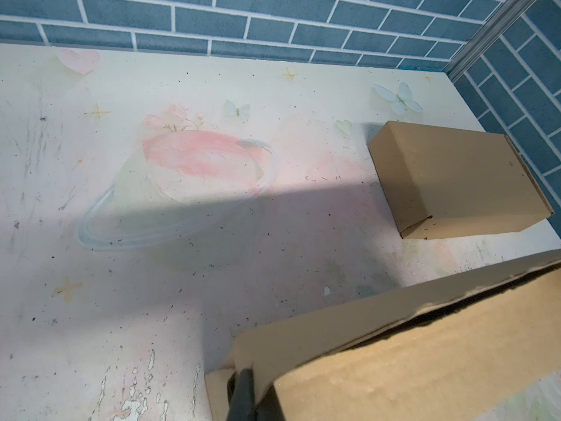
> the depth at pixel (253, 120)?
Looking through the camera, pixel (253, 120) is about 41.2 cm away.
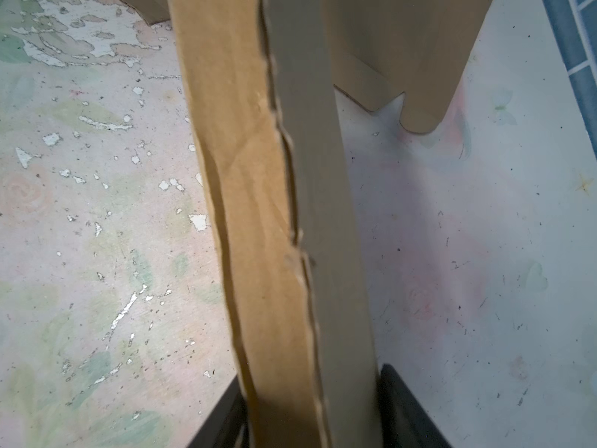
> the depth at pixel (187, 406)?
Looking through the camera, pixel (187, 406) is about 22.4 cm away.
